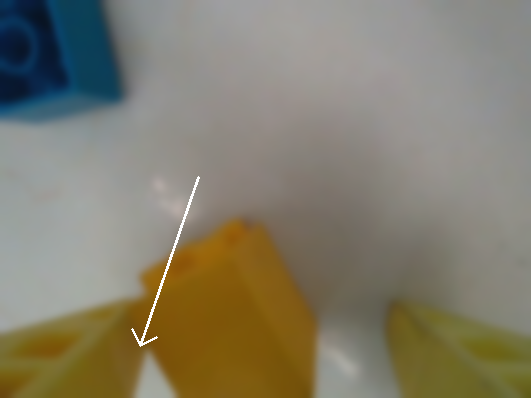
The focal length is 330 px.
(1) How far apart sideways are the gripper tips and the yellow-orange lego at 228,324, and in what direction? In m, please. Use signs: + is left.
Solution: 0.009
